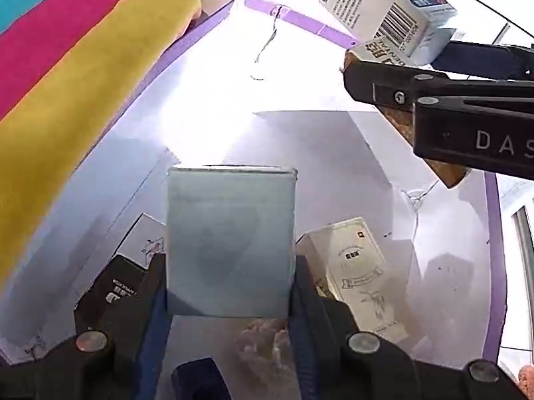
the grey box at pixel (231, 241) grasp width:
3.4 centimeters
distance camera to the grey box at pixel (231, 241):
10.6 centimeters
